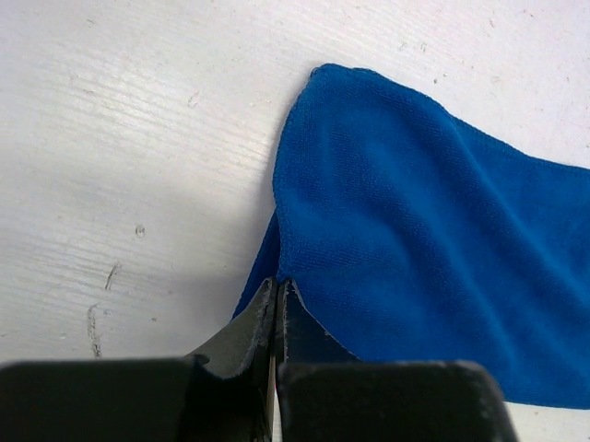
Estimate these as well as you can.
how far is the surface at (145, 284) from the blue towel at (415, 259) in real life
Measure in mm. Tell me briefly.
Just about 130 mm.

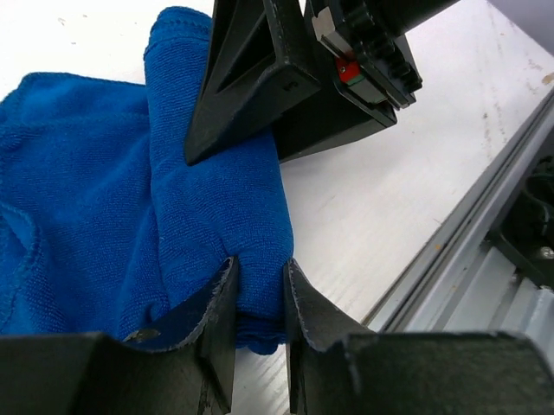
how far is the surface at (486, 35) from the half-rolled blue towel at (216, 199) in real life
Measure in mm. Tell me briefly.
Just about 411 mm.

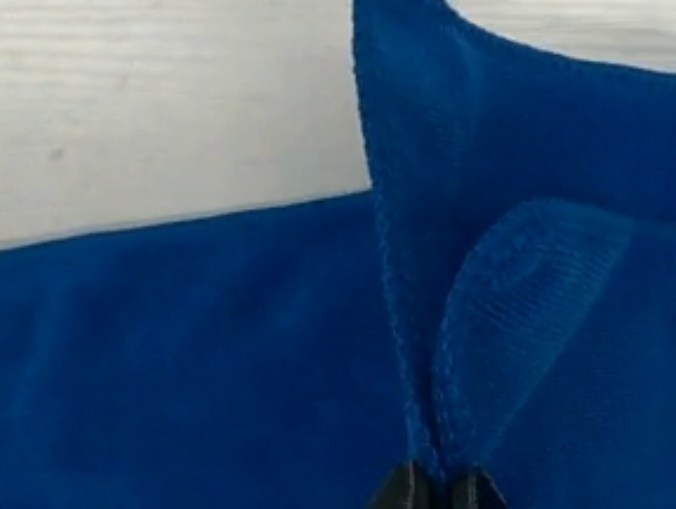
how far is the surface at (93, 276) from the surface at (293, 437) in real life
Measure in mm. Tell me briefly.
Just about 71 mm.

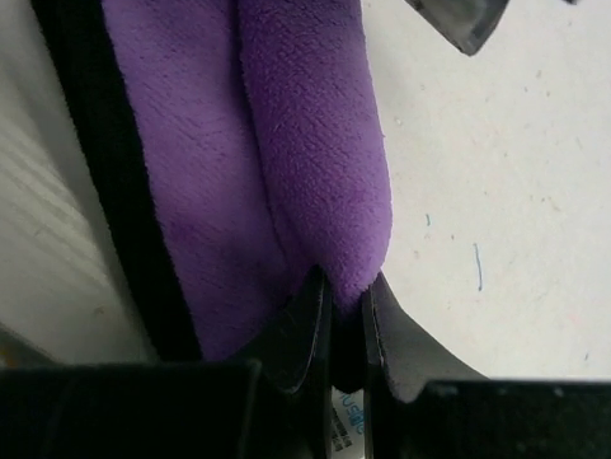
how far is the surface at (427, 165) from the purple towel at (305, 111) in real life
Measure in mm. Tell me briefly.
Just about 105 mm.

